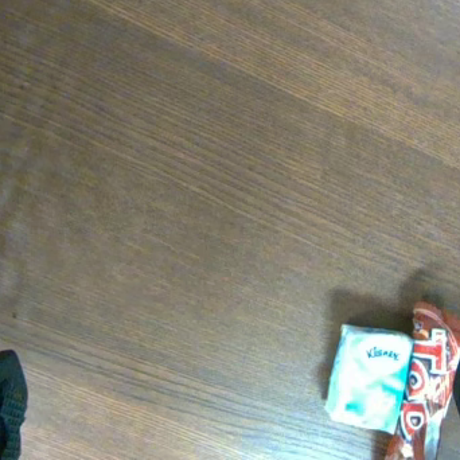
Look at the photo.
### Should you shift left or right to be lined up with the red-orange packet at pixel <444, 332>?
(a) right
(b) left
(a)

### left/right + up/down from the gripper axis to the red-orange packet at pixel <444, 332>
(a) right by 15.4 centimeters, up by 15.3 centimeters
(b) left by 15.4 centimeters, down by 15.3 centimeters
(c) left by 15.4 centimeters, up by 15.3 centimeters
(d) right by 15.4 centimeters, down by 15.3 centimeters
(d)

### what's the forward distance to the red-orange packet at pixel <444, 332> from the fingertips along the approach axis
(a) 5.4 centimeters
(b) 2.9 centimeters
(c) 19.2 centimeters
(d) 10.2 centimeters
(c)

